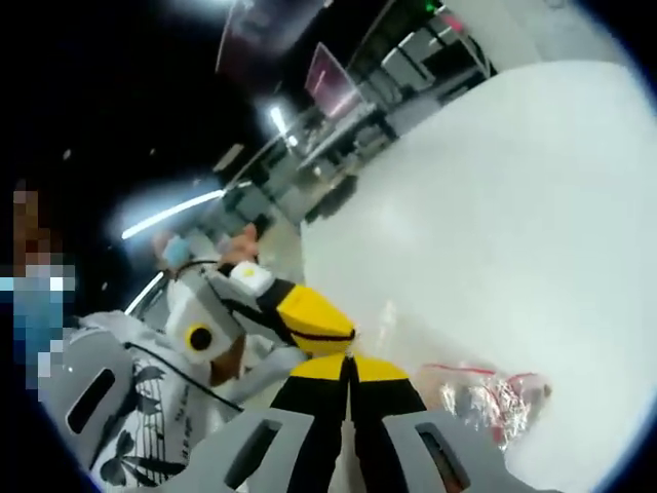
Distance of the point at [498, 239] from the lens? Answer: I'd estimate 13.0 centimetres.
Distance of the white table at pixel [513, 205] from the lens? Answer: I'd estimate 13.5 centimetres.
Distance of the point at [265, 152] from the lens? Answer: I'd estimate 367.8 centimetres.
